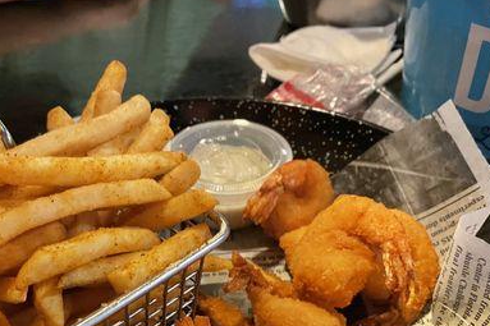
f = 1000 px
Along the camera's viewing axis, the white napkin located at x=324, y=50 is 64 cm out.
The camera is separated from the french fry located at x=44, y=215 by 38 cm.
